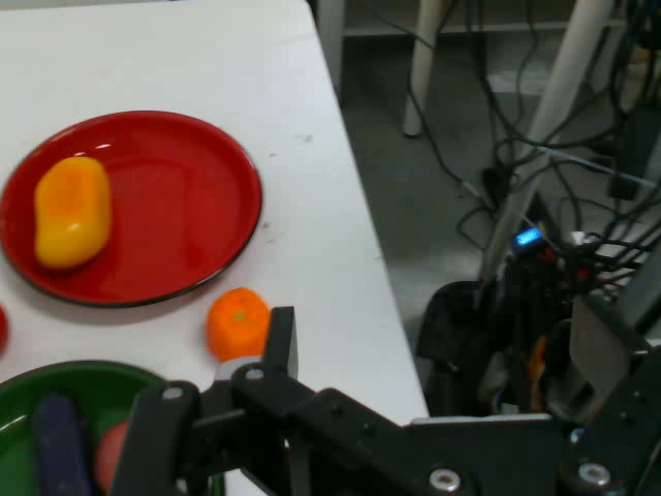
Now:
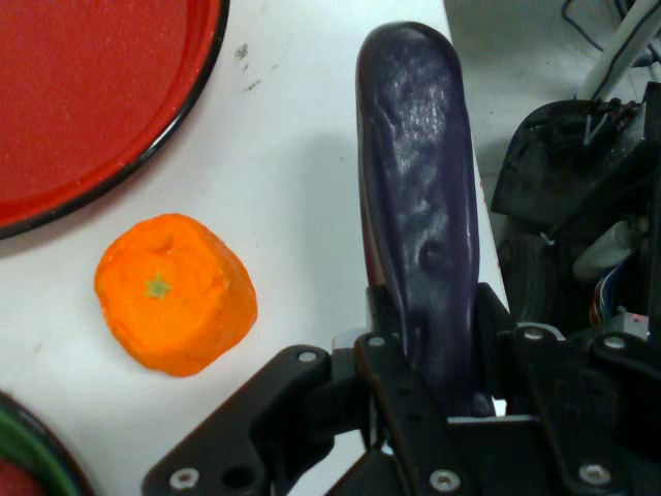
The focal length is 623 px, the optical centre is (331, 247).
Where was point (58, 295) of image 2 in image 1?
[174, 338]
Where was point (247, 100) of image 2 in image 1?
[269, 247]
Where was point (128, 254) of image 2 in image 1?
[224, 303]
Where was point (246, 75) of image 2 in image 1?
[268, 235]
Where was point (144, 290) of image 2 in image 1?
[232, 318]
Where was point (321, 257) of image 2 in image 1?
[310, 320]
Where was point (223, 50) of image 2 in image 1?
[256, 224]
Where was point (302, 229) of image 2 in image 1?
[300, 307]
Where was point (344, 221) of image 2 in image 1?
[321, 303]
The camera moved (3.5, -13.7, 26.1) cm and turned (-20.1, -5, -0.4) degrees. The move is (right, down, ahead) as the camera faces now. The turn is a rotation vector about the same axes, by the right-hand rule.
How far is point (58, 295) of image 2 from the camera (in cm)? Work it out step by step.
Same point in image 1: (174, 338)
Lens distortion: small
Corrected for the turn = (174, 338) rotated by (20.1, 5, 0.4) degrees = (230, 116)
Parallax in y = 116 - 295 = -179 px
Pixels from centre = 116 - 247 = -131 px
Depth = (focal length × move down - pixels from centre × move ahead) / parallax = (623 × (-13.7) - (-131) × 26.1) / (-179) = (-8535.1 - (-3419.1)) / (-179) = -5116 / (-179) = 28.6 cm
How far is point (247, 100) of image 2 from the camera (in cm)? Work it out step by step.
Same point in image 1: (269, 247)
Lens distortion: small
Corrected for the turn = (269, 247) rotated by (20.1, 5, 0.4) degrees = (323, 19)
Parallax in y = 19 - 100 = -81 px
Pixels from centre = 19 - 247 = -228 px
Depth = (focal length × move down - pixels from centre × move ahead) / parallax = (623 × (-13.7) - (-228) × 26.1) / (-81) = (-8535.1 - (-5950.8)) / (-81) = -2584.3 / (-81) = 31.9 cm
